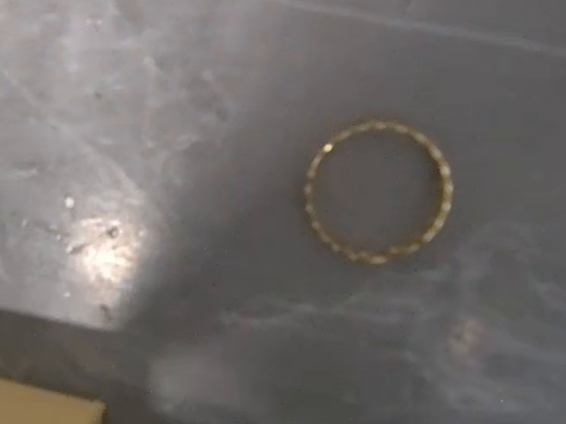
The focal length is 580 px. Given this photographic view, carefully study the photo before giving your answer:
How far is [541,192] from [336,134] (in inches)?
1.07

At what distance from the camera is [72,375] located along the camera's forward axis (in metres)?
0.101

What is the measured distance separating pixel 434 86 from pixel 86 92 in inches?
1.92

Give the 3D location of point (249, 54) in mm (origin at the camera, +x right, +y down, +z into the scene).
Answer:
(-5, -21, 85)

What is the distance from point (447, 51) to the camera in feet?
0.281

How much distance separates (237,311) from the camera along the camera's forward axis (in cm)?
9.7

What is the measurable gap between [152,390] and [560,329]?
6.2 centimetres

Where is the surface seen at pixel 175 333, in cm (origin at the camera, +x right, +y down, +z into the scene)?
(-1.9, 1.9, 9.9)

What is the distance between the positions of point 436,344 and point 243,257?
3.1 centimetres

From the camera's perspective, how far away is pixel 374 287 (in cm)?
9.6

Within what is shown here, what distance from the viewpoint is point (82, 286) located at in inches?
3.77

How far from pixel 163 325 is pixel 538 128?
60mm

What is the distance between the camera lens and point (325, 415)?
0.103 m

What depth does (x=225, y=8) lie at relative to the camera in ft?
0.271

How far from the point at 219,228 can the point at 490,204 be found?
0.037 m

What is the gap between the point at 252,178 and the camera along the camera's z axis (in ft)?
0.297

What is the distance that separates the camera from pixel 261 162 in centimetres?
9.0

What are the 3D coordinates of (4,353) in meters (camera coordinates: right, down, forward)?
(-0.051, 0.025, 0.100)
